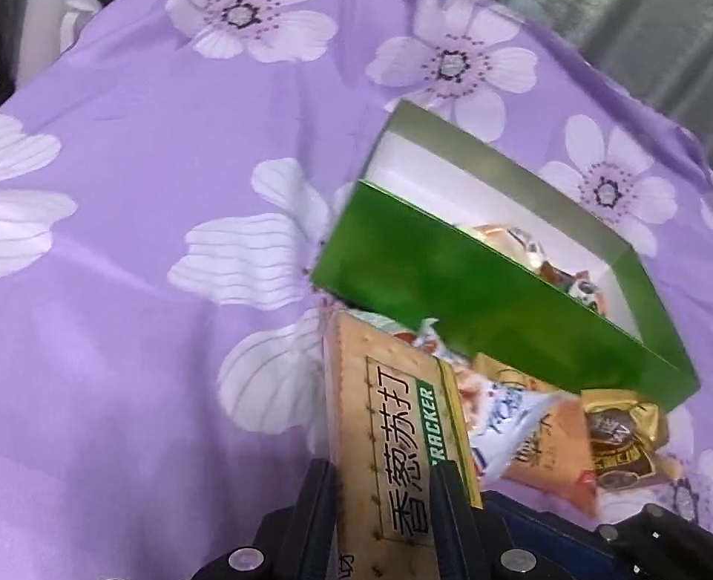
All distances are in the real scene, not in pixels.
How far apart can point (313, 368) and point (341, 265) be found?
2.34 inches

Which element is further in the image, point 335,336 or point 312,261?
point 312,261

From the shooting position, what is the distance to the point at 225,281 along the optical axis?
0.787 feet

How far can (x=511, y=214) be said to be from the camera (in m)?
0.414

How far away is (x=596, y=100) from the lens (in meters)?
0.575

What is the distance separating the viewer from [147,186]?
26.3 centimetres

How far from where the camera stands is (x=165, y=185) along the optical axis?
0.271m

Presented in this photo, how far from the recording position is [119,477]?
0.142 m

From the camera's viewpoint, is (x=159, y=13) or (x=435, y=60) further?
(x=435, y=60)

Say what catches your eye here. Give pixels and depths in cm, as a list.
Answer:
- purple flowered cloth [96, 264]: 20.7 cm
- soda cracker pack [393, 413]: 13.6 cm

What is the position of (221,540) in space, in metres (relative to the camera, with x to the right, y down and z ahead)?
(-0.051, 0.088, 0.142)

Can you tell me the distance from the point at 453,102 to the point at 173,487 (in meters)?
0.583

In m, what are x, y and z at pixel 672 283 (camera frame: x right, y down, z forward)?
(0.484, -0.027, 0.586)

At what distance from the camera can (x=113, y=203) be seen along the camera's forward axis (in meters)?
0.241

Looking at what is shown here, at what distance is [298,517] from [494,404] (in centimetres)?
11.9

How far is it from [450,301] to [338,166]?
7.32 inches

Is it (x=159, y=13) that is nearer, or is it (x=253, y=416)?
(x=253, y=416)

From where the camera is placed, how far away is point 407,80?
0.571 meters
